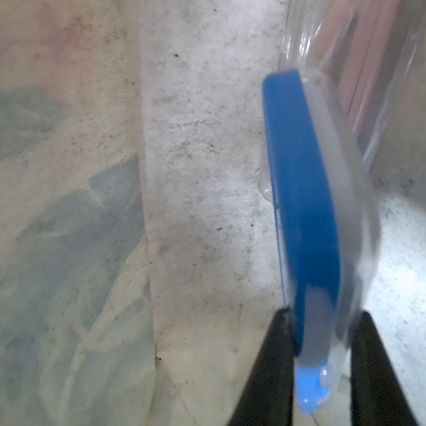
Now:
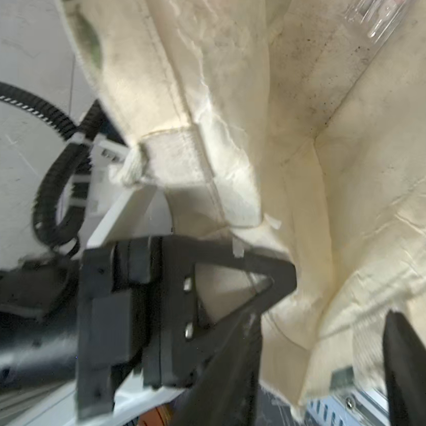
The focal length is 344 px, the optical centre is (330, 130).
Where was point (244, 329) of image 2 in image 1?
on the gripper
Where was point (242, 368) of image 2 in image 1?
on the gripper
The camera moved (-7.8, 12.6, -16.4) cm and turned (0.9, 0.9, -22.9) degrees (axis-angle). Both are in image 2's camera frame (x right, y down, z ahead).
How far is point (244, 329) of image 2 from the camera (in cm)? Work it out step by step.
Same point in image 1: it moves with the camera, so can't triangulate
Estimated depth ~ 8.2 cm
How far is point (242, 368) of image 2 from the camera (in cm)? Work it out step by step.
Same point in image 1: it moves with the camera, so can't triangulate
Estimated depth ~ 7.3 cm
